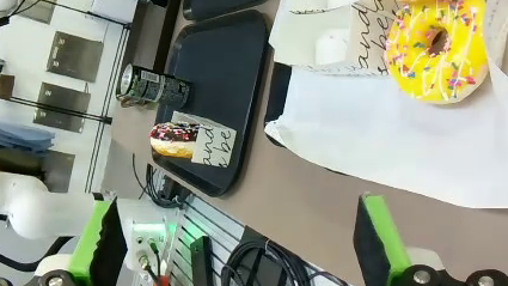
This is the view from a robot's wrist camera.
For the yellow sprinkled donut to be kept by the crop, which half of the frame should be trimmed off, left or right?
left
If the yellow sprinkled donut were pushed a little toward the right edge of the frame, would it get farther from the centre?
yes
